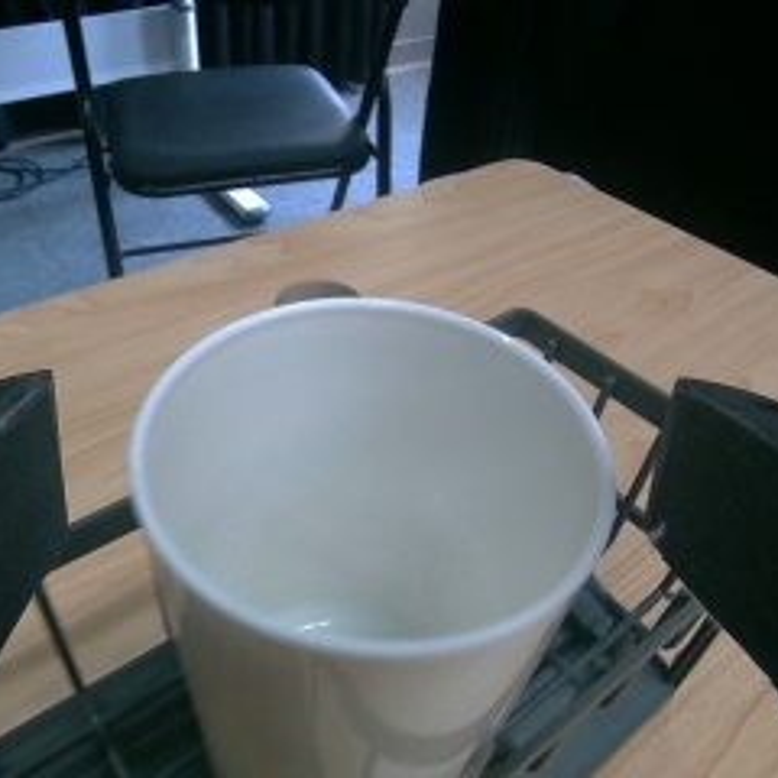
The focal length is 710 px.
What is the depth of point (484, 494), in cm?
13.3
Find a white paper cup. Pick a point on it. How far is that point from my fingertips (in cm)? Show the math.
Where the fingertips would meet: at (351, 436), depth ≈ 11.4 cm
White paper cup: at (374, 487), depth ≈ 14.8 cm
Ahead = object depth - fingertip depth = 14.8 - 11.4 = 3.4 cm
Right of the fingertips ≈ 0.8 cm
Down from the fingertips ≈ 1.3 cm
Straight-line distance = sqrt(ahead^2 + right^2 + down^2) = sqrt(3.4^2 + 0.8^2 + 1.3^2) = 3.7 cm
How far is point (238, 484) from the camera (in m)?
0.138
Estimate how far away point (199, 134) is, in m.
0.989
